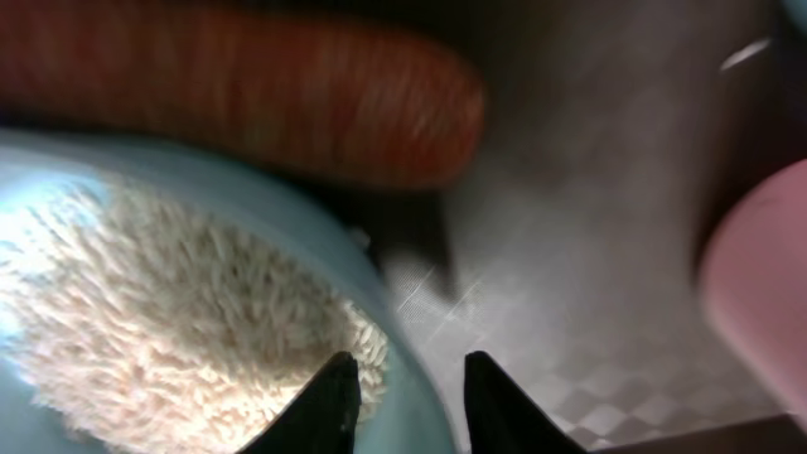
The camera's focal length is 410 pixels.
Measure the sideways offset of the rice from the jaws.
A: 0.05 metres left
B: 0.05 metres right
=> A
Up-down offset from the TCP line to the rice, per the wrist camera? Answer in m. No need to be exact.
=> 0.01 metres up
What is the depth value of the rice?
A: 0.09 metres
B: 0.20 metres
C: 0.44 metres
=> A
